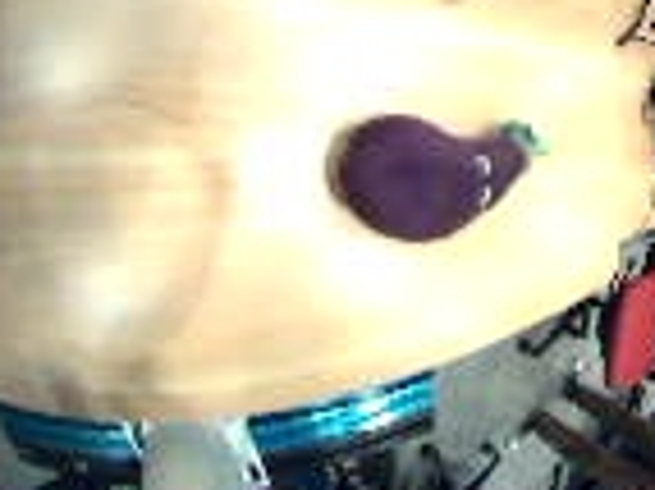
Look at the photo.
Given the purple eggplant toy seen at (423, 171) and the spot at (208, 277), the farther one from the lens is the spot at (208, 277).
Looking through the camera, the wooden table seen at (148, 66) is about 21.5cm away.
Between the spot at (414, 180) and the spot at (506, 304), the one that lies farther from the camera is the spot at (506, 304).
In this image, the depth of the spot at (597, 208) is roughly 35.7cm.
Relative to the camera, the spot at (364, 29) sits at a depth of 23.4cm.
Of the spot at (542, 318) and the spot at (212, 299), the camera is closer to the spot at (212, 299).
